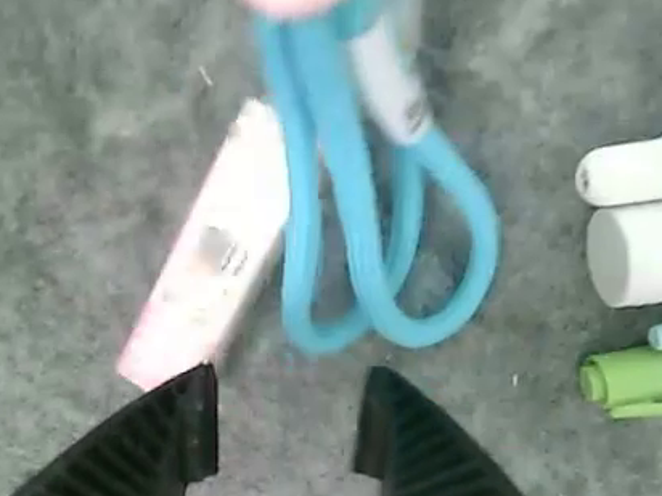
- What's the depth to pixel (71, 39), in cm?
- 13.2 cm
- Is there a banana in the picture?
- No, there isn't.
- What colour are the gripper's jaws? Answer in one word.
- Black
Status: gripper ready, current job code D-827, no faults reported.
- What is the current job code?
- D-827
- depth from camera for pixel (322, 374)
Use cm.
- 15.8 cm
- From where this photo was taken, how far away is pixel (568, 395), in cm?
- 16.5 cm
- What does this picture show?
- A looped blue cord hangs above a grey surface with a pale rectangular object, some white cylindrical items and a green capped item, with dark gripper jaws at the bottom edge.
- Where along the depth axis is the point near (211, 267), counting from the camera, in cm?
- 14.3 cm
